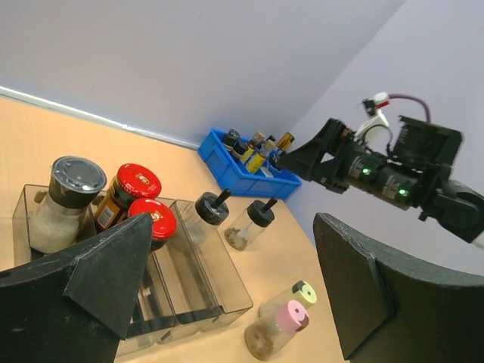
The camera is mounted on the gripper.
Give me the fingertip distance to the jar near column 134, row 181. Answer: The gap is 11.5 inches.
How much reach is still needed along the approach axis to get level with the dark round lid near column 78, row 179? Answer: 5.7 inches forward.
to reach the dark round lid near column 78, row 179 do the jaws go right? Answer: no
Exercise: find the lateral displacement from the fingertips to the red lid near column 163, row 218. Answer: Estimate: 3.9 inches to the left.
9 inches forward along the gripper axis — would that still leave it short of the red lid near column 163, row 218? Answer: no
